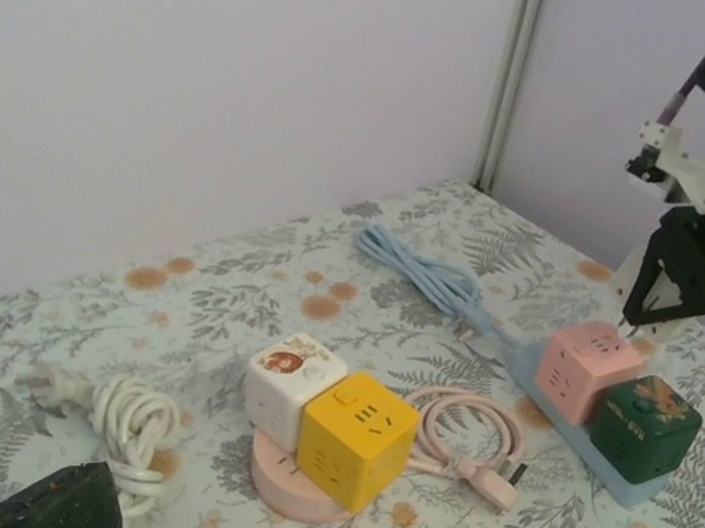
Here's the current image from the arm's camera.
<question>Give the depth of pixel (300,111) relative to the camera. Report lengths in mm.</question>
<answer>726 millimeters</answer>
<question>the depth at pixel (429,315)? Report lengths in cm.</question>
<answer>68.2 centimeters</answer>
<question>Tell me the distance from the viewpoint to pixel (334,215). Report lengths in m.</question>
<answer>0.832 meters</answer>
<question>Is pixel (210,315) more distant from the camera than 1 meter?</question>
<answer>No</answer>
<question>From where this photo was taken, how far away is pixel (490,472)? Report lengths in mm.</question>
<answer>468 millimeters</answer>
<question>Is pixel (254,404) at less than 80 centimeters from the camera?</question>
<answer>Yes</answer>
